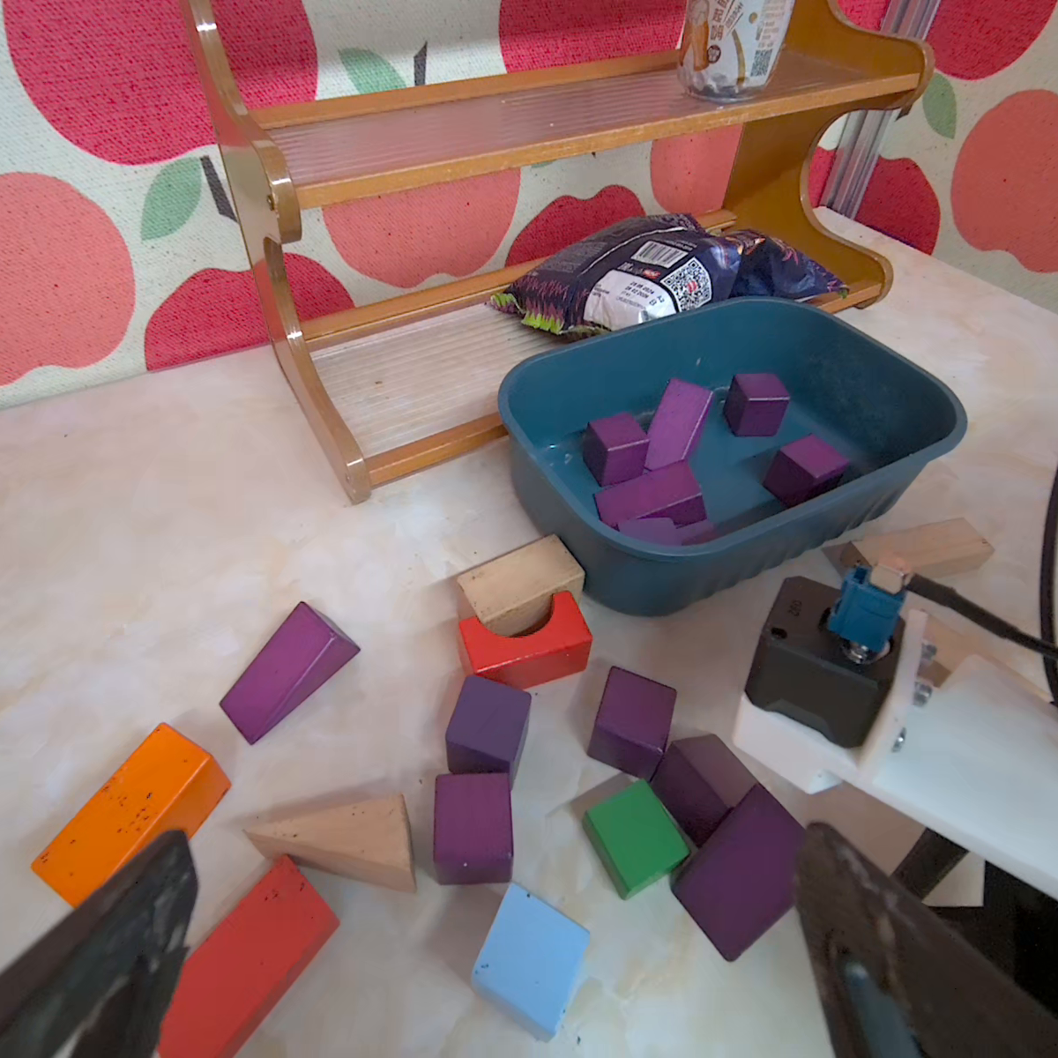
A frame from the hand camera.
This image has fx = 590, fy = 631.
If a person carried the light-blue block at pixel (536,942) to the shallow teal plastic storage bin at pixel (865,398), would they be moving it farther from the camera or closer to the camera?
Farther.
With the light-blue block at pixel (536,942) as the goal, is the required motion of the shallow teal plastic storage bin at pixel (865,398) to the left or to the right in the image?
Left.
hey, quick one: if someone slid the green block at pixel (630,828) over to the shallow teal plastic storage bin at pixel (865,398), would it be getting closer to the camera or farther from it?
Farther.
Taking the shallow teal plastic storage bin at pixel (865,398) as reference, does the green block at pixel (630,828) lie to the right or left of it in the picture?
Left.
